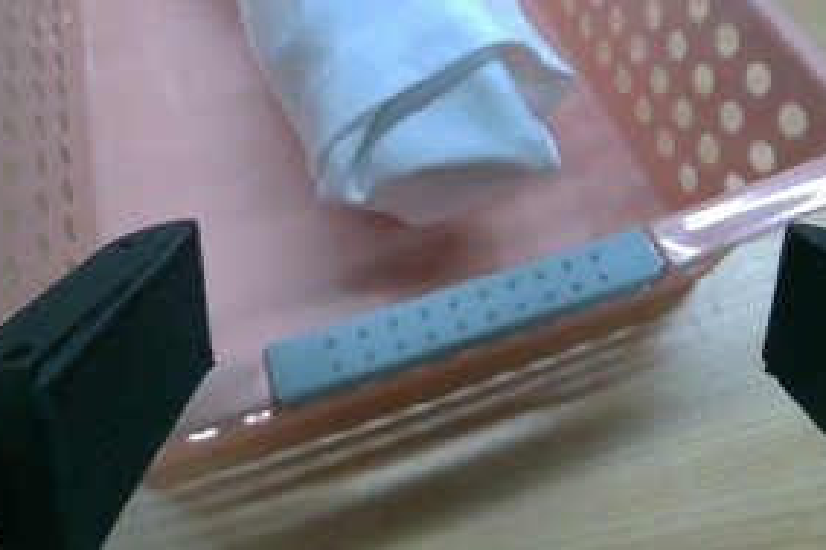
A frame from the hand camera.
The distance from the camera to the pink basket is 9.6 inches.
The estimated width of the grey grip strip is 0.4 inches.
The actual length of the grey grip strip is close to 3.1 inches.
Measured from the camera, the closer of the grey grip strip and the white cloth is the grey grip strip.
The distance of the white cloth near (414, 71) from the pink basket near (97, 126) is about 5.8 inches.
